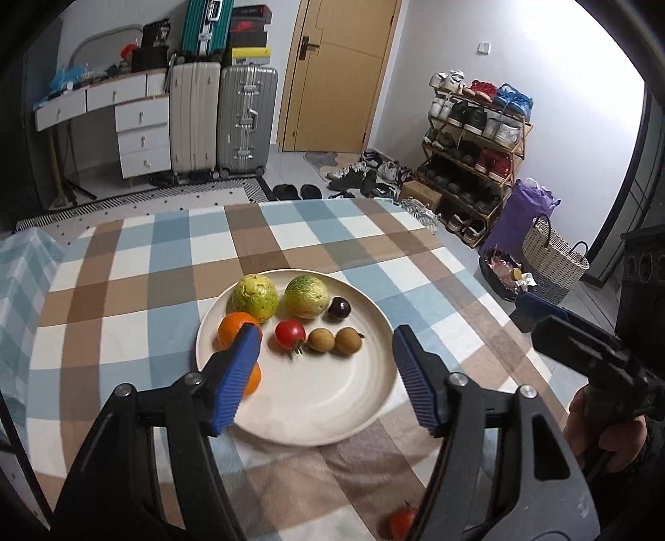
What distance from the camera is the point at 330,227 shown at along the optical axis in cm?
47.9

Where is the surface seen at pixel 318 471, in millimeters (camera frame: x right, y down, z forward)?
(-7, 191, 173)

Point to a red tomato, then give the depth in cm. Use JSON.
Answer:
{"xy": [289, 333], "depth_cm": 25.7}

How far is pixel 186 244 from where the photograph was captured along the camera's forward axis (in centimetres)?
36.9

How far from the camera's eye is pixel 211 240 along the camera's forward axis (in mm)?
387

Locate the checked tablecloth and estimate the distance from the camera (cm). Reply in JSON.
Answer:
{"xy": [124, 266], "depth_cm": 30.2}

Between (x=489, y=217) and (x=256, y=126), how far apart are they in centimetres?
167.4

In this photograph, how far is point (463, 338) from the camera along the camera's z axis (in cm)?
32.5

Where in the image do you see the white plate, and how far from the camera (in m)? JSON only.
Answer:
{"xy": [332, 416], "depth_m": 0.218}

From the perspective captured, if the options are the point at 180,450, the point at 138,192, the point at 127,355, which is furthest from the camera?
the point at 138,192

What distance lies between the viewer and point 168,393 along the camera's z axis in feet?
0.205

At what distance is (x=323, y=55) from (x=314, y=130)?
0.821 meters

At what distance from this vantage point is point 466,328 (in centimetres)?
34.2

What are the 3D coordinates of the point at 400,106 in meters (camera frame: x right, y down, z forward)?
(0.793, -1.651, 2.313)

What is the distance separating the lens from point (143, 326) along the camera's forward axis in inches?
9.61

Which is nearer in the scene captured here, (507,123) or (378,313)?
(378,313)

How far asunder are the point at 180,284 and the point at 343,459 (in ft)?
0.955

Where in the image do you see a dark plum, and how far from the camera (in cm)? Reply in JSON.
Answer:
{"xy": [339, 308], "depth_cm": 29.9}

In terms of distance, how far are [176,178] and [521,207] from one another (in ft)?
7.198

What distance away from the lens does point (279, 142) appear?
2.319 metres

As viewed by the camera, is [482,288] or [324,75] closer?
[482,288]
